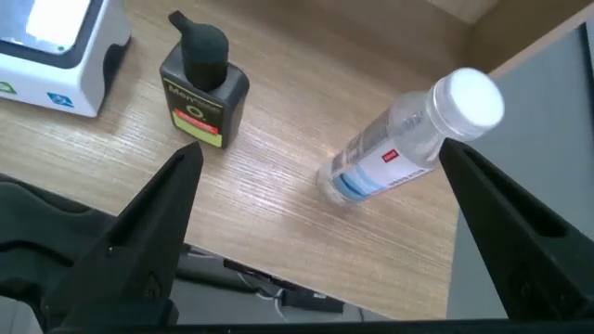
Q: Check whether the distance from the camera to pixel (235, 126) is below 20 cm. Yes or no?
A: No
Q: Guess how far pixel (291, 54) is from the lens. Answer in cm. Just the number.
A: 39.1
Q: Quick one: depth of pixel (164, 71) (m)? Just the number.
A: 0.230
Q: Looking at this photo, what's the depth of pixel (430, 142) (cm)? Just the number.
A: 18.6
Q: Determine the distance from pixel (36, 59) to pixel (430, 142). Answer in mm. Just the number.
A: 309
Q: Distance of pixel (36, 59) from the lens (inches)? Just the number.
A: 9.7
